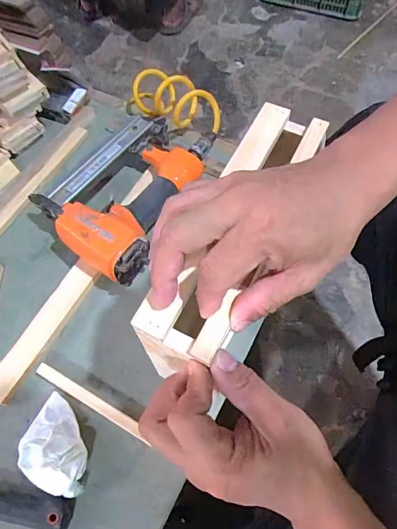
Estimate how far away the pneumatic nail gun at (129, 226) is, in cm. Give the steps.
Endpoints: (214, 132), (103, 275)
Real size ~ 24.1 cm
Apparent size = sqrt((214 - 103)**2 + (275 - 132)**2) = 181 px
Focal length ~ 390 px
Depth = focal length * real size / apparent size = 390 * 24.1 / 181 = 51.9 cm
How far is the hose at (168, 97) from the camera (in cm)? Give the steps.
Endpoints: (133, 82), (221, 119)
Real size ~ 14.5 cm
Apparent size = sqrt((221 - 133)**2 + (119 - 82)**2) = 95 px
Depth = focal length * real size / apparent size = 390 * 14.5 / 95 = 59.5 cm
